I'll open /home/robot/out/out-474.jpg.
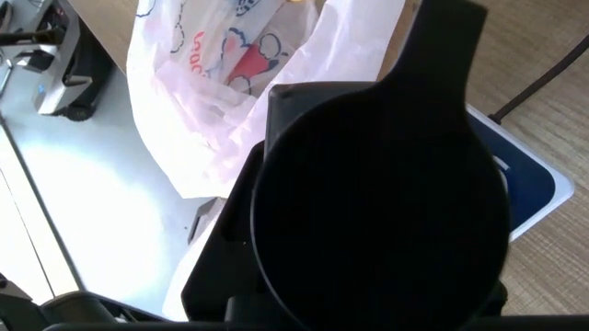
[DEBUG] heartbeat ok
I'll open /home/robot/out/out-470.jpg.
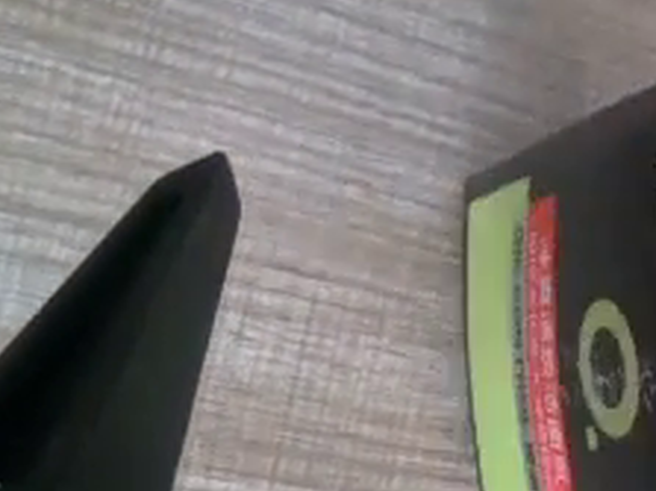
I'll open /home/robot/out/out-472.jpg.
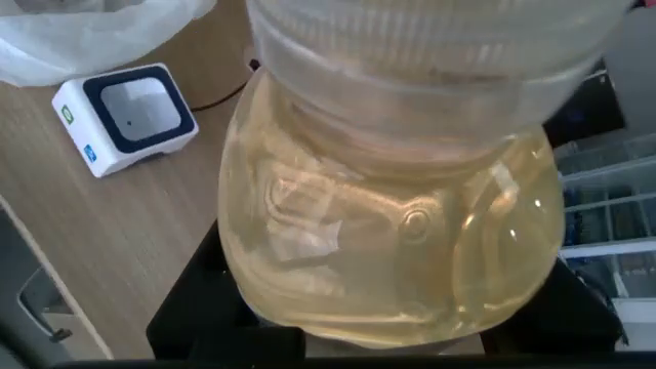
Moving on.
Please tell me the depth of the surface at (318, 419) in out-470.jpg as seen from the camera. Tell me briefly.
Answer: About 16.7 centimetres from the camera.
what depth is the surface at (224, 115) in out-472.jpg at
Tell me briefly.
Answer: Depth: 50.2 centimetres.
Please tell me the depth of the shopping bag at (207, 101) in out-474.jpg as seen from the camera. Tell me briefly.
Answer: Roughly 28.0 centimetres.
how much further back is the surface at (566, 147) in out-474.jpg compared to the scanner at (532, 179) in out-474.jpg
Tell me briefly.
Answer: 4.2 centimetres farther.
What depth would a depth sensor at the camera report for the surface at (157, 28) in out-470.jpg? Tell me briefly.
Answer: Maybe 16.5 centimetres.
